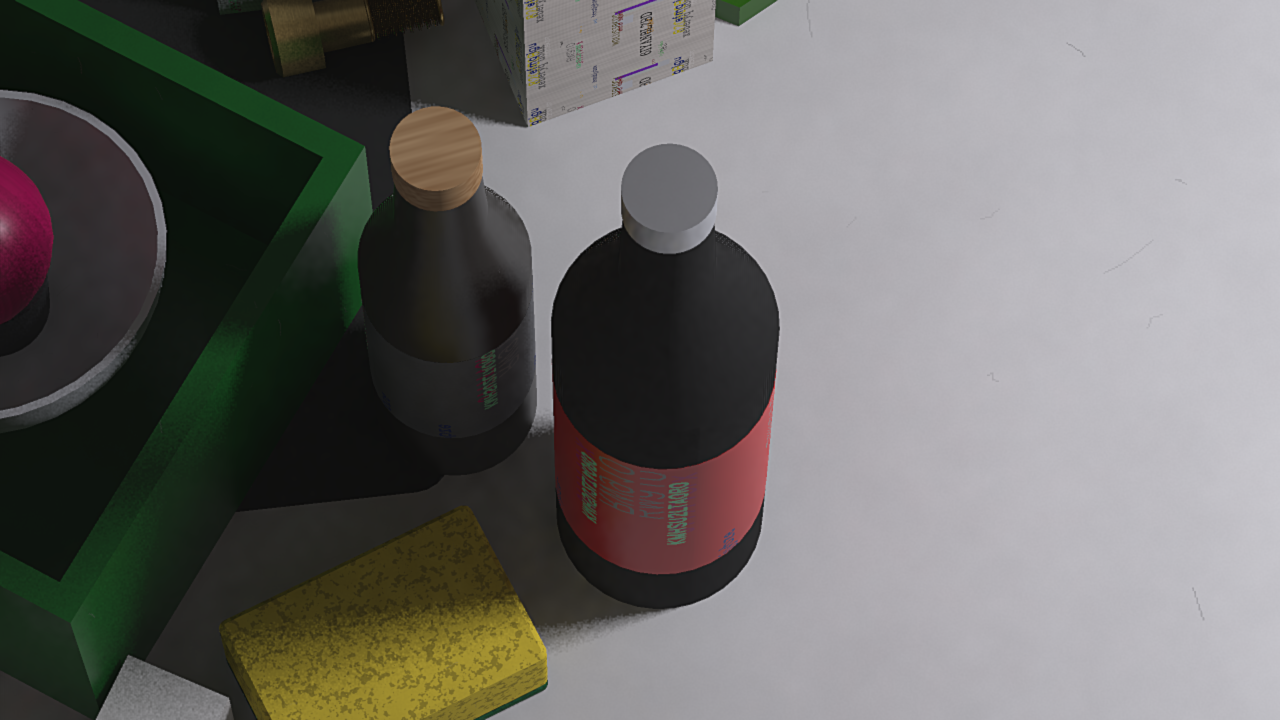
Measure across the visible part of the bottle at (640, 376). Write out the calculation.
Physical size ~ 7.4 cm
Edge pixels: (552, 376), (775, 376)
Size in pixels = 775 - 552 = 223 px
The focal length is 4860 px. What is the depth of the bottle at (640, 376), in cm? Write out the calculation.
Depth = focal length * physical size / size in pixels = 4860 * 7.4 / 223 = 161.3 cm
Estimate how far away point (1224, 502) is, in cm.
178.5
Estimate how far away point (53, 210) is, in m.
1.764
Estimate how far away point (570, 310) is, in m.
1.594
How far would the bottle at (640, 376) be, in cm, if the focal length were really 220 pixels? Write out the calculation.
Depth = focal length * physical size / size in pixels = 220 * 7.4 / 223 = 7.3 cm
